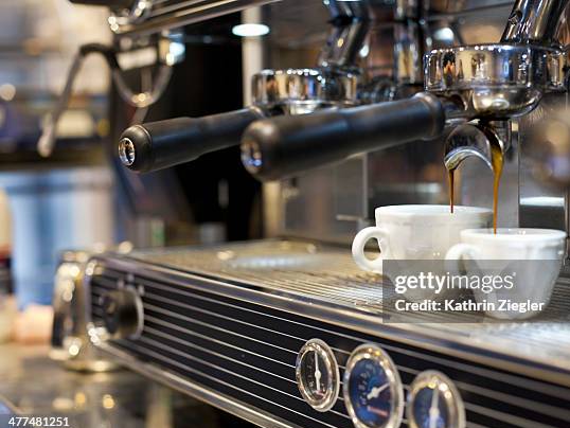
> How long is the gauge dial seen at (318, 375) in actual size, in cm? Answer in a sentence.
I'd say 4.4 centimeters.
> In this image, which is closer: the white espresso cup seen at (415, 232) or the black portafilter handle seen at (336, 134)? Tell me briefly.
The black portafilter handle, it seems.
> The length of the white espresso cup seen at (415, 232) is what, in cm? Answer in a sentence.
I'd guess 8.9 centimeters.
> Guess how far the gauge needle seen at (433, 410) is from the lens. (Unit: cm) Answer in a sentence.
The depth is 76.1 centimeters.
